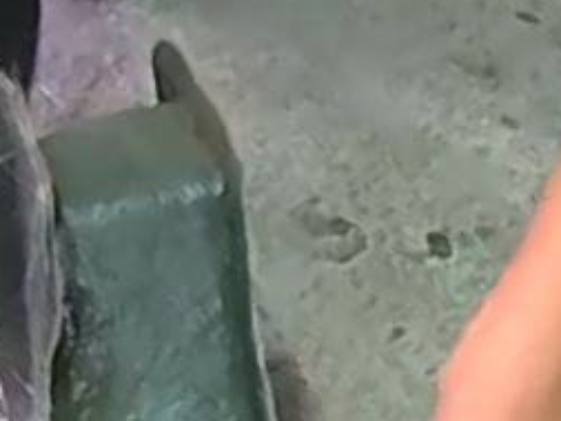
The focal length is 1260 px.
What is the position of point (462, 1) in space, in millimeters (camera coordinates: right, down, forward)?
(263, -303, 1830)

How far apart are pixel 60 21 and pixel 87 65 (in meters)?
0.071

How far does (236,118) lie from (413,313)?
34.4 centimetres

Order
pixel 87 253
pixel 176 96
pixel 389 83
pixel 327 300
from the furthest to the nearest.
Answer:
pixel 389 83
pixel 327 300
pixel 176 96
pixel 87 253

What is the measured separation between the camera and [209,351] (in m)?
0.871

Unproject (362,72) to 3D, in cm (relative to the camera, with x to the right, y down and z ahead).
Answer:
(10.8, -18.3, 166.5)

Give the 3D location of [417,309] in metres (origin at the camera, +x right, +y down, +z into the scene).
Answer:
(0.148, 0.106, 1.372)

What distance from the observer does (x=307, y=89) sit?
63.15 inches

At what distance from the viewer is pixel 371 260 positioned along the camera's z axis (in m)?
1.428

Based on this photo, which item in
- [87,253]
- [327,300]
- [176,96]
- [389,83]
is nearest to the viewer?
[87,253]

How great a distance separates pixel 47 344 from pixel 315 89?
0.862 metres

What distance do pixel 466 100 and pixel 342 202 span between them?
0.263 meters

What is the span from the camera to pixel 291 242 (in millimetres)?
1418

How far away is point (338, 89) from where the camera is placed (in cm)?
162.1

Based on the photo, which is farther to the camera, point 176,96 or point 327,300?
point 327,300

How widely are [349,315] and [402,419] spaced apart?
146 mm

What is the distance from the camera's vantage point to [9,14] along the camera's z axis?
1.138 m

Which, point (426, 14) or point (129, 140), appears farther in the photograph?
point (426, 14)

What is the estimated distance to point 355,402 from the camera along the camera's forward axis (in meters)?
1.278

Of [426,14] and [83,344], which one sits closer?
[83,344]

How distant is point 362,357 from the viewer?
1.317 metres

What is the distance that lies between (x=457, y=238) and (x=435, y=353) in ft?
0.594

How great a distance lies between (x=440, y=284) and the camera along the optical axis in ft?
4.644
